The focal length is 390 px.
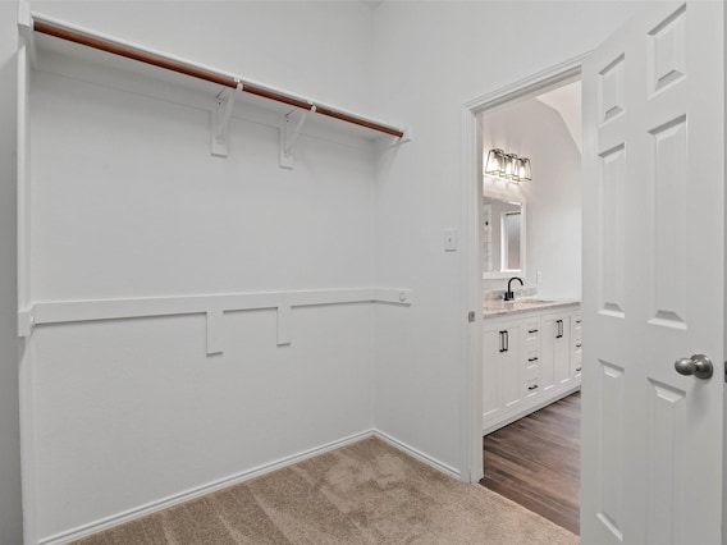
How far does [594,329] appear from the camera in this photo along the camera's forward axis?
1499mm

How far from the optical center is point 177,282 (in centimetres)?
190

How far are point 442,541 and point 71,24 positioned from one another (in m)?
2.56

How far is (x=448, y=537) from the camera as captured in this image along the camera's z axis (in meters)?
1.69

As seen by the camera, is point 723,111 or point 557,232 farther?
point 557,232

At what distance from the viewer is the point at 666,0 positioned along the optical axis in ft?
3.79

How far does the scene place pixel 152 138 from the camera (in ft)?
6.00

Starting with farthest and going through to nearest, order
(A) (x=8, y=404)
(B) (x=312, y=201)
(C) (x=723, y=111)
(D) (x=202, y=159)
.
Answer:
1. (B) (x=312, y=201)
2. (D) (x=202, y=159)
3. (A) (x=8, y=404)
4. (C) (x=723, y=111)

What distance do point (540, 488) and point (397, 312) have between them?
1236 millimetres

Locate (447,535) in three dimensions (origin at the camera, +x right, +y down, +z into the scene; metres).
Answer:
(0.37, 1.16, 1.71)

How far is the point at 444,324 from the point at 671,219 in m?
1.26

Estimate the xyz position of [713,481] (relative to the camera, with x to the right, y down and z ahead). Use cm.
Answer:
(90, 54, 101)

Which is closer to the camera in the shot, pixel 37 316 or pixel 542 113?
pixel 37 316

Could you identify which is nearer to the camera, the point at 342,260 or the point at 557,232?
the point at 342,260

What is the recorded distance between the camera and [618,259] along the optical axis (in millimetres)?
1378

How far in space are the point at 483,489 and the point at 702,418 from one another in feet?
4.28

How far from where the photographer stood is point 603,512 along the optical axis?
1.45m

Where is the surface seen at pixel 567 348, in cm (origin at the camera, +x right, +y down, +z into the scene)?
(184, 69, 352)

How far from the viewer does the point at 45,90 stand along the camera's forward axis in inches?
62.1

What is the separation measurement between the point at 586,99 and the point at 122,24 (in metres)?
2.04

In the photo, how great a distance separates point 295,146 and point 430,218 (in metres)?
0.91

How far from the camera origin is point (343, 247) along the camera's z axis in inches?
101

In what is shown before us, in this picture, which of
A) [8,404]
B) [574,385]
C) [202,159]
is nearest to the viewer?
[8,404]
